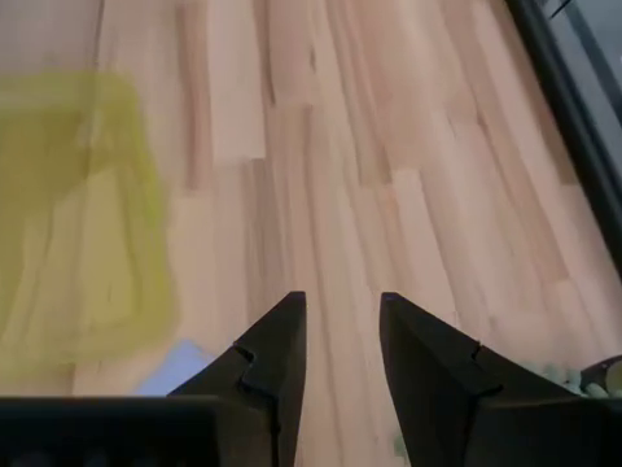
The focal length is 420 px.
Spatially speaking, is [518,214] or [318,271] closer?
[318,271]

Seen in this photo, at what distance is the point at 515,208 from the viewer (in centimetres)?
33.5

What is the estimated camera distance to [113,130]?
0.33 metres

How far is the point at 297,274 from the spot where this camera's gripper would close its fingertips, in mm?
190

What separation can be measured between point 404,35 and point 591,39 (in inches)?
67.72

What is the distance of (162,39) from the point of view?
37.1 centimetres

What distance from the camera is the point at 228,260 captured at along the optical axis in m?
0.30

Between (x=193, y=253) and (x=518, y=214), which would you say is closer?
(x=193, y=253)

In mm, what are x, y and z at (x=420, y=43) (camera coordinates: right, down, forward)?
(102, -178, 396)

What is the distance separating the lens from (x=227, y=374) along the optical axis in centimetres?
6.4

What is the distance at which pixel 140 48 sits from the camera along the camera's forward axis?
0.36 meters

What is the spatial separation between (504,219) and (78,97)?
13.91 inches

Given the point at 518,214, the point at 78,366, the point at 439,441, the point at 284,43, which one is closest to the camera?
the point at 439,441

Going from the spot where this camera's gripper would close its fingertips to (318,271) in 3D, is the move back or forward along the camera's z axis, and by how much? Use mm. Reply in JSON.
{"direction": "forward", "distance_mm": 191}

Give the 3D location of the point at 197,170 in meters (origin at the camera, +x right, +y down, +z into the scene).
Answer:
(-0.087, -0.048, 0.322)

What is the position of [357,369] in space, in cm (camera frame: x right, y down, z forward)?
(3.0, 8.9, 27.8)

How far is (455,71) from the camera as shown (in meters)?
0.39

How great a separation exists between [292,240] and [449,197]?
5.08 inches

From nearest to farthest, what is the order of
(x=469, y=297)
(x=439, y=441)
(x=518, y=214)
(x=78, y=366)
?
1. (x=439, y=441)
2. (x=78, y=366)
3. (x=469, y=297)
4. (x=518, y=214)

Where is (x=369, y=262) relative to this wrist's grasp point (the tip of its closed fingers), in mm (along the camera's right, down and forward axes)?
(34, 2, 197)

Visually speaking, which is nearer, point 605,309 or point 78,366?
point 78,366

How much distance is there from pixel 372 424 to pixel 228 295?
0.13 meters

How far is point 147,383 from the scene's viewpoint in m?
0.26

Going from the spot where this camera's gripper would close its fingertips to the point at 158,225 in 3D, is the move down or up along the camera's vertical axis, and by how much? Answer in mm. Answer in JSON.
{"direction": "up", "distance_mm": 26}

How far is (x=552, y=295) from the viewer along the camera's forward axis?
30.9cm

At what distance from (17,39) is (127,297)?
0.845ft

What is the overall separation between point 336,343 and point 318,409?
0.04 m
